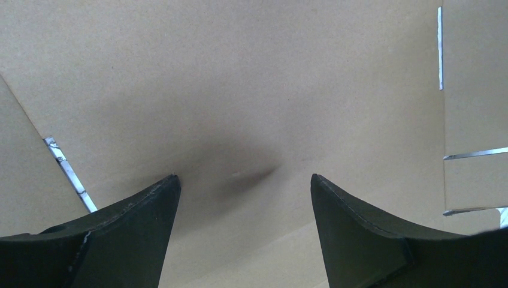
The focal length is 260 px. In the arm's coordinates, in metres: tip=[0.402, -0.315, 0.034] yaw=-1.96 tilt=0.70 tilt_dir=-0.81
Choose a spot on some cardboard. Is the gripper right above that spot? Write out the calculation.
Cardboard: pixel (245, 95)
Spot straight below the gripper: (236, 171)
Offset right in the image ~ 0.006 m
Offset up in the image ~ 0.047 m
Image right, in the arm's axes = (cos(yaw), sin(yaw)) = (cos(-1.96), sin(-1.96)) = (-0.379, -0.925)
Image up, in the arm's axes = (-sin(yaw), cos(yaw)) = (0.925, -0.379)
Move = offset right * image right + offset up * image up = 0.006 * (-0.379, -0.925) + 0.047 * (0.925, -0.379) = (0.041, -0.023) m
Target = tip + move = (0.402, -0.315) + (0.041, -0.023) = (0.443, -0.338) m
Distance to move = sqrt(0.041**2 + (-0.023)**2) = 0.047 m
Lined up (within 0.02 m)? 0.047 >= 0.02, so no
